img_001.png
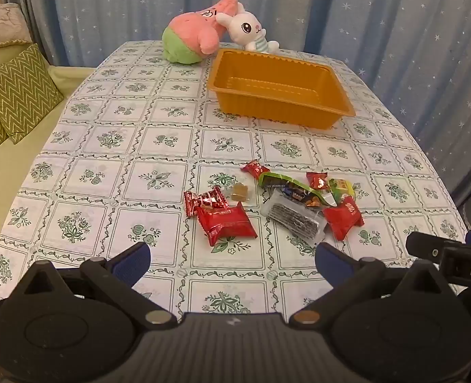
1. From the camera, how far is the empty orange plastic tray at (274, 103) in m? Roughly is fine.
0.41 m
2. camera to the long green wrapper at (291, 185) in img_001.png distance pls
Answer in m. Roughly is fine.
0.33 m
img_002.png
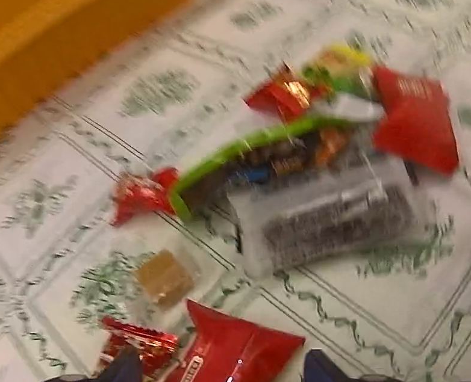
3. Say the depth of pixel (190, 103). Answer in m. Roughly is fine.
0.27 m
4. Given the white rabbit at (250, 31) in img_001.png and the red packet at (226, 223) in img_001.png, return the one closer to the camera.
the red packet
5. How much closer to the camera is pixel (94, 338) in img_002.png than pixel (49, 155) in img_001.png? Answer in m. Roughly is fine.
0.15 m
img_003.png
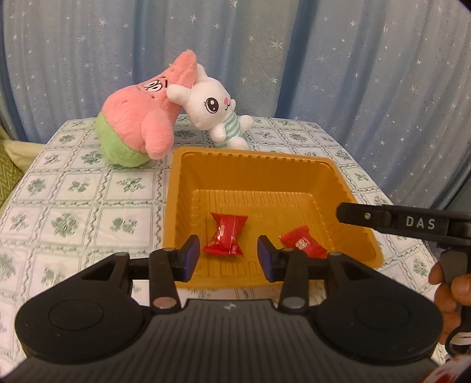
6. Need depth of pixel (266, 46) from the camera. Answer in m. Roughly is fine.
0.49 m
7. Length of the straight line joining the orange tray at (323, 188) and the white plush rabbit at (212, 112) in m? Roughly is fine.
0.23 m
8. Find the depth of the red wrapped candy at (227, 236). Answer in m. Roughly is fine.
0.26 m
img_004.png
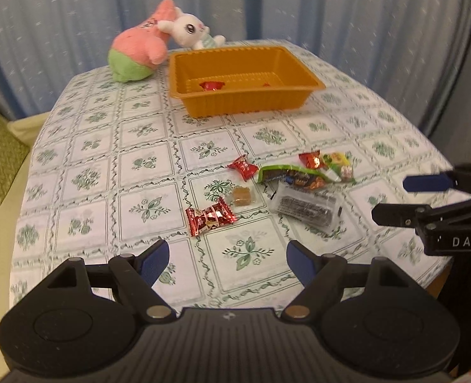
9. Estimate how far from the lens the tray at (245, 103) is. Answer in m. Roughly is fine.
0.38 m
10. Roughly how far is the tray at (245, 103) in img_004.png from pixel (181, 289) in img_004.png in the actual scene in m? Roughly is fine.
0.30 m
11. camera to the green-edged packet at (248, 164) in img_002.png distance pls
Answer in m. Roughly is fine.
0.20 m
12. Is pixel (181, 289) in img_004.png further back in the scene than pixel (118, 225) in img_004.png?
no
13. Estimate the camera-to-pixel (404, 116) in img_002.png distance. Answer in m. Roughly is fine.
0.19 m
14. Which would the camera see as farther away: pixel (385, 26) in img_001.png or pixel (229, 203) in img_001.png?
pixel (385, 26) in img_001.png
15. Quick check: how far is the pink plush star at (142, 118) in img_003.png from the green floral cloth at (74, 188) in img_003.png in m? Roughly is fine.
0.17 m
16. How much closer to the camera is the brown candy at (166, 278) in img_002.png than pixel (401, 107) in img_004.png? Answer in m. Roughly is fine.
0.84 m
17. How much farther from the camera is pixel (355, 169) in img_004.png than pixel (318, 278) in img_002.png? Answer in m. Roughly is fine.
0.14 m
